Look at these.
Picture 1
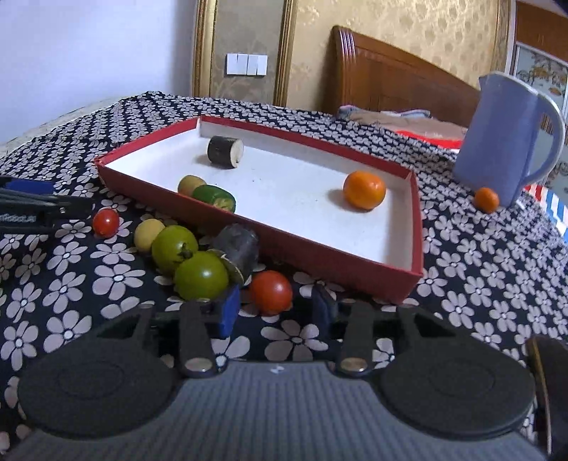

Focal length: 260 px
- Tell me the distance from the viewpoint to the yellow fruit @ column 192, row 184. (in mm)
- about 229 millimeters
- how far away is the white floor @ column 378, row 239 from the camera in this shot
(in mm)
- about 233 millimeters
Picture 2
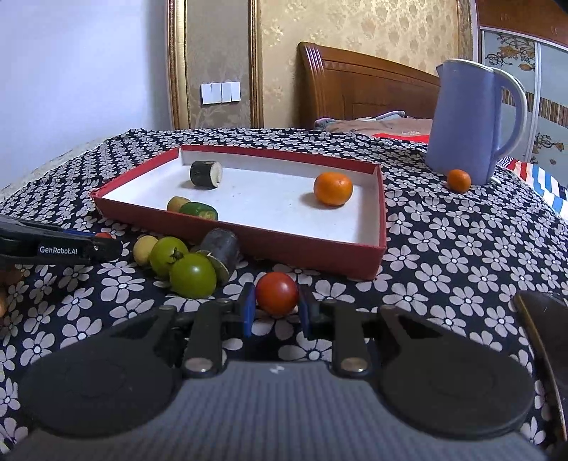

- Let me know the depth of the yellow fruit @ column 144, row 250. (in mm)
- about 213 millimeters
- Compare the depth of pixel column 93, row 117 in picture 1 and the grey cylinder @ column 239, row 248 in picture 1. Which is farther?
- pixel column 93, row 117 in picture 1
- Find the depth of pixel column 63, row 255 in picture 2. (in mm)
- about 134 millimeters
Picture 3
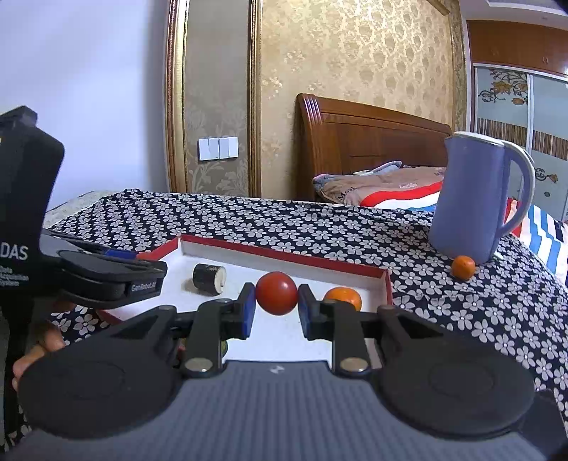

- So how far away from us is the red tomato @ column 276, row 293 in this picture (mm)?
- about 131 millimeters
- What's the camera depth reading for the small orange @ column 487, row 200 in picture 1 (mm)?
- about 306 millimeters
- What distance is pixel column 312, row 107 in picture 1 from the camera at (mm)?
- about 1223 millimeters
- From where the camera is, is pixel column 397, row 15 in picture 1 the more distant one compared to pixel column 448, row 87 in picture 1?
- no
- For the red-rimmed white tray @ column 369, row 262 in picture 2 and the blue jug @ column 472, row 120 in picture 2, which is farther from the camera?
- the blue jug
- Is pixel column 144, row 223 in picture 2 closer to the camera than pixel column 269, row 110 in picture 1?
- yes
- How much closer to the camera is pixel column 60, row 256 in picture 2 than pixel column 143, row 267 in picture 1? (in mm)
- 44 millimeters
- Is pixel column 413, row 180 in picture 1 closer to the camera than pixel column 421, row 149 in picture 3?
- yes
